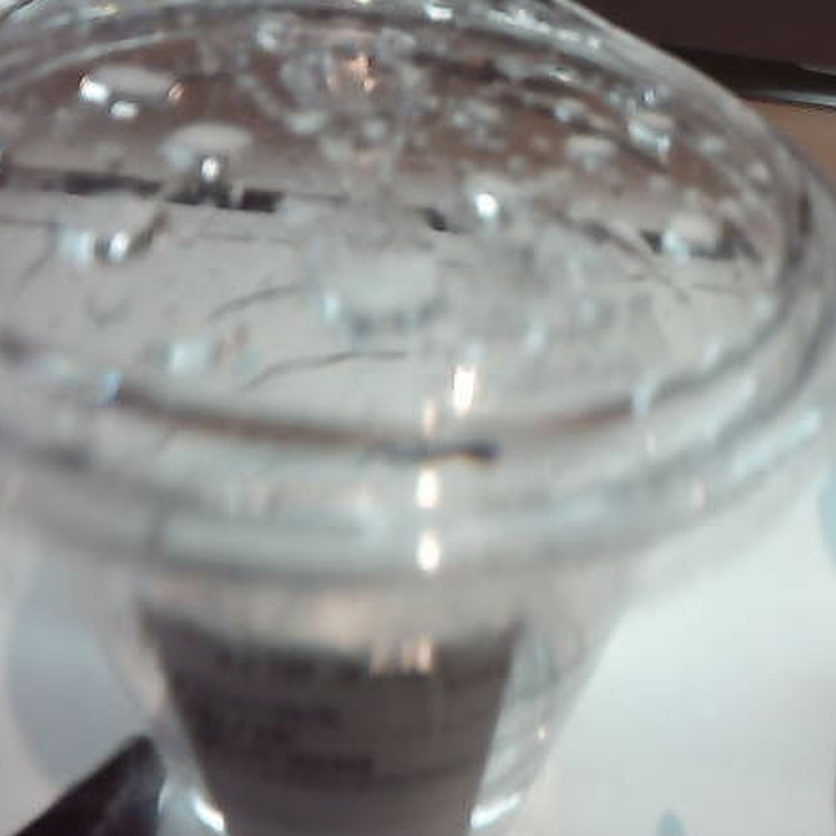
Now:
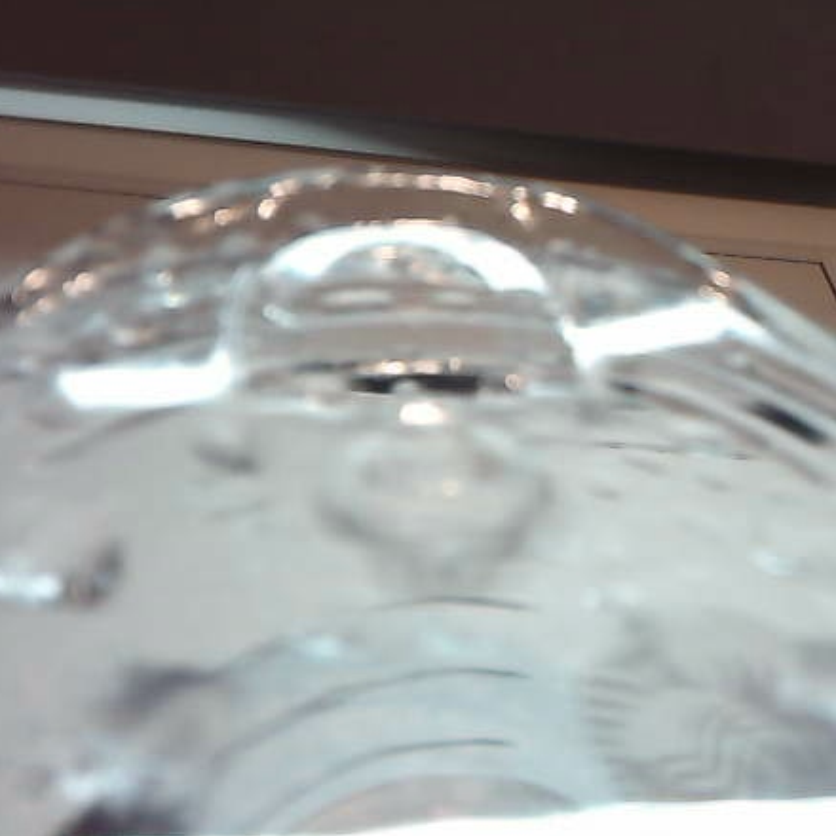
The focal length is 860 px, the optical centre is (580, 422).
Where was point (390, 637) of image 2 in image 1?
[360, 403]
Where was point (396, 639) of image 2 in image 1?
[364, 405]
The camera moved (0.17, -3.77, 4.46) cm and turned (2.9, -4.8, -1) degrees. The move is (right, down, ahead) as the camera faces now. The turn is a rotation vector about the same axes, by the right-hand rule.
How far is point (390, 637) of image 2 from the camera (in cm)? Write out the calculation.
In image 1: (360, 403)
Lens distortion: small
Without the rotation = (360, 403) rotated by (-2.9, 4.8, 1) degrees = (435, 443)
Parallax in y = 443 - 637 = -194 px
Pixels from centre = 443 - 422 = 21 px
Depth = (focal length * move down - pixels from centre * move ahead) / parallax = (860 * (-3.77) - 21 * 4.46) / (-194) = (-3242.2 - 93.66) / (-194) = -3335.86 / (-194) = 17.2 cm
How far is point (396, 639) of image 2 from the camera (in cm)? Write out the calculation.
In image 1: (364, 405)
Lens distortion: small
Without the rotation = (364, 405) rotated by (-2.9, 4.8, 1) degrees = (439, 445)
Parallax in y = 445 - 639 = -194 px
Pixels from centre = 445 - 422 = 23 px
Depth = (focal length * move down - pixels from centre * move ahead) / parallax = (860 * (-3.77) - 23 * 4.46) / (-194) = (-3242.2 - 102.58) / (-194) = -3344.78 / (-194) = 17.2 cm
